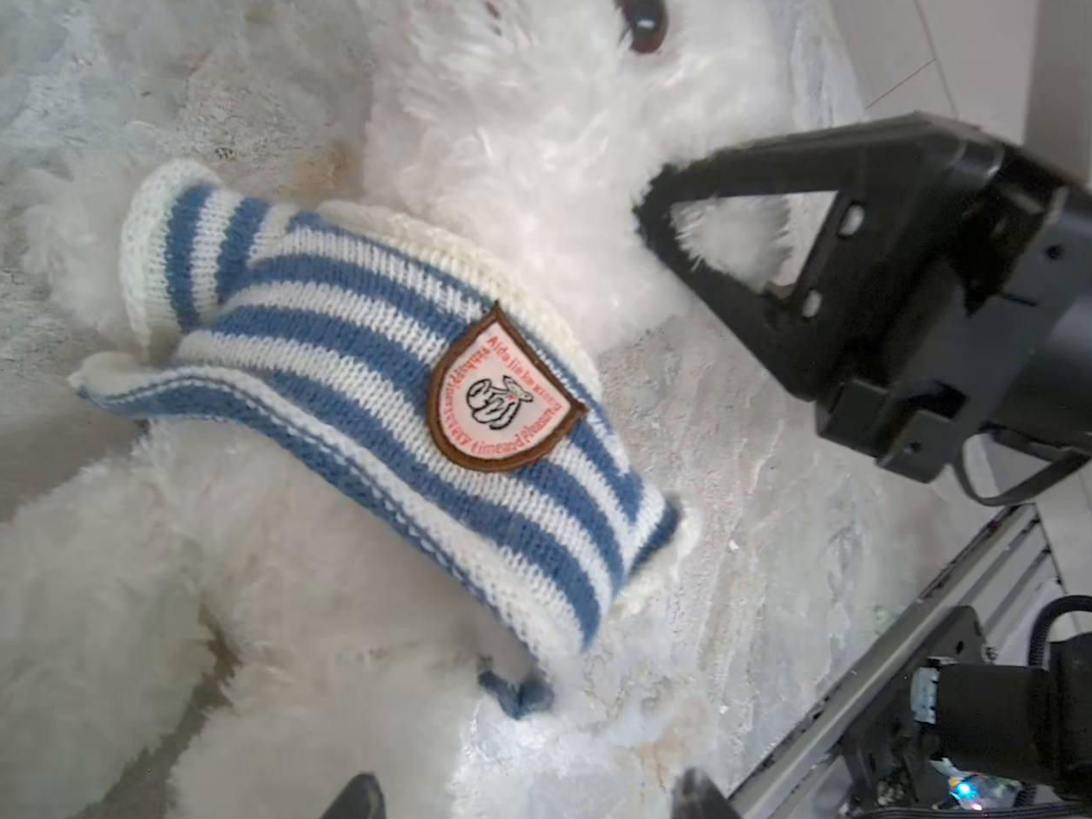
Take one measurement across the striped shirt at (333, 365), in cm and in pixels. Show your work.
True size ≈ 16.2 cm
Endpoints: (128, 215), (631, 584)
Size in the image = √((631 − 128)² + (584 − 215)²) = 624 px
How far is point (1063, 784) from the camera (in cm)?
30.2
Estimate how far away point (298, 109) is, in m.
0.238
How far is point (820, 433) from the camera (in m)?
0.162
